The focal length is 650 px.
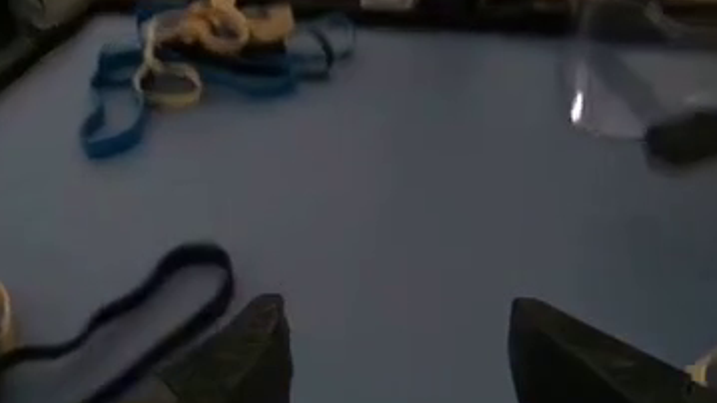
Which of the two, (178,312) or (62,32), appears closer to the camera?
(178,312)

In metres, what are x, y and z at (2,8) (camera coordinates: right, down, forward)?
(-1.206, -0.653, 2.175)

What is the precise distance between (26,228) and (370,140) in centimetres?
23.8

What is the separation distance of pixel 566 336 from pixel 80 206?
39.6cm

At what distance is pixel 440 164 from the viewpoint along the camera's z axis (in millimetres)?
446

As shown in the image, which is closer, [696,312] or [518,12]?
[696,312]

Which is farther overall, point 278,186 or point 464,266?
point 278,186

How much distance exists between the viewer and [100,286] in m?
0.365

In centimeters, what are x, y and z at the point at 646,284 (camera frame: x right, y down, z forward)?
(15.7, 4.5, 35.3)

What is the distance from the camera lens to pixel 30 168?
0.461 meters

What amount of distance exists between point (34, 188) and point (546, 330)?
430 millimetres

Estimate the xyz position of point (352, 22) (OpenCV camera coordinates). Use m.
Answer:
(-0.006, -0.170, 0.620)

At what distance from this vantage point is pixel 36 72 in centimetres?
57.7

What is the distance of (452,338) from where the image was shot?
0.328 metres

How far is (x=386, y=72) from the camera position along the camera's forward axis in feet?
1.818

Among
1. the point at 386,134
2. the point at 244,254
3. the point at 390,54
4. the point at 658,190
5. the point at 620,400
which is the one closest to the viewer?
the point at 620,400

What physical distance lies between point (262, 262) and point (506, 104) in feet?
0.790

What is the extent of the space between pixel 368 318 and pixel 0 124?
35.8 cm

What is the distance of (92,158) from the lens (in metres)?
0.467

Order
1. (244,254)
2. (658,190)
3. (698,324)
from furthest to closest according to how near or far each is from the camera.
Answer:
(658,190) > (244,254) > (698,324)

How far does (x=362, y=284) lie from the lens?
360 mm

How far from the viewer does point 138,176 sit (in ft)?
1.468

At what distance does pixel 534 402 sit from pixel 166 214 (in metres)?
0.353
